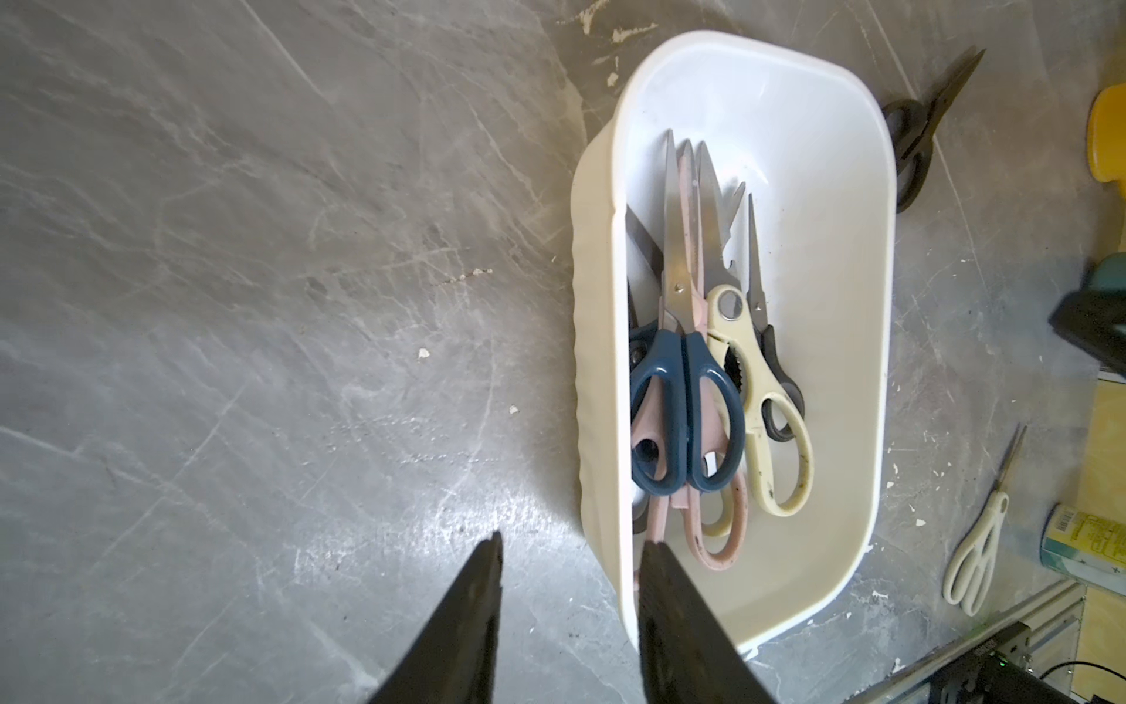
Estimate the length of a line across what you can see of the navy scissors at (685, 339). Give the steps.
True size: about 14.6 cm
Opposite edges: (681, 170), (689, 485)
Size in the image = sqrt((689 - 681)^2 + (485 - 170)^2) = 315 px
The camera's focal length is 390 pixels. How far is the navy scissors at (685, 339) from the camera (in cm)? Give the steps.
Distance from the camera = focal length * true size / size in the image = 390 * 14.6 / 315 = 18.1 cm
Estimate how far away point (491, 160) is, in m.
0.178
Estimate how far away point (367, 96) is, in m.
0.157
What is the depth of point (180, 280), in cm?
13.9
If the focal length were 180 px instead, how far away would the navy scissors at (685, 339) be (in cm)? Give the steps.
Distance from the camera = focal length * true size / size in the image = 180 * 14.6 / 315 = 8.3 cm
